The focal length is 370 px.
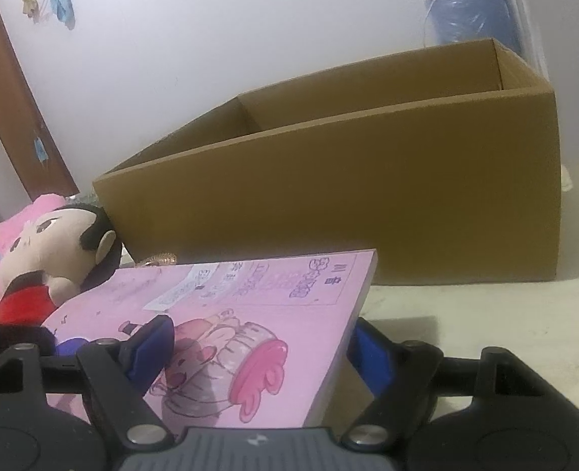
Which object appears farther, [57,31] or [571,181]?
[57,31]

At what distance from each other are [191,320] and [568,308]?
0.215 meters

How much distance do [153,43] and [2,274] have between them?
149.7 centimetres

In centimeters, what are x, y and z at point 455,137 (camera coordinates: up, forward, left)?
(5.2, 18.3, -9.0)

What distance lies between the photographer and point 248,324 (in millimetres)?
149

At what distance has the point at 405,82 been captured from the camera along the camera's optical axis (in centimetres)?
42.3

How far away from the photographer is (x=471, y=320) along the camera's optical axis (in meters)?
0.204

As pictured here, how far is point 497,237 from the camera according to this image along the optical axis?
0.669ft

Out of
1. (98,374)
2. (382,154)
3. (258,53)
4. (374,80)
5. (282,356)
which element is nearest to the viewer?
(98,374)

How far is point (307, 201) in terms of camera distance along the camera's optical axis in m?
0.245

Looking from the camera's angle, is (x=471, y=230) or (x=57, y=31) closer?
(x=471, y=230)

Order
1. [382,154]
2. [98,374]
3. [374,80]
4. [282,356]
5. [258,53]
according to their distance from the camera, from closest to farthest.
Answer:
[98,374]
[282,356]
[382,154]
[374,80]
[258,53]

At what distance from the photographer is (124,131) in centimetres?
178.1

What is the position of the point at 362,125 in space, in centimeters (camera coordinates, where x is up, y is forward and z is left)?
(6.1, 20.2, -4.1)

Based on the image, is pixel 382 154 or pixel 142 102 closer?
pixel 382 154

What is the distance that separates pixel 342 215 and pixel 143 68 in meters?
1.672

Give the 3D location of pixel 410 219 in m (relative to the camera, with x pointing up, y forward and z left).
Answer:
(0.010, 0.223, -0.074)

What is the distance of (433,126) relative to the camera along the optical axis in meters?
0.185

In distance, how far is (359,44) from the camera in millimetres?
1157

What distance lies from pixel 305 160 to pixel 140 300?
128mm

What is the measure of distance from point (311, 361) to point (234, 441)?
0.068 m

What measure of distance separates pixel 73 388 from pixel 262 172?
0.191m

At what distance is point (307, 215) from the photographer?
25.1 cm
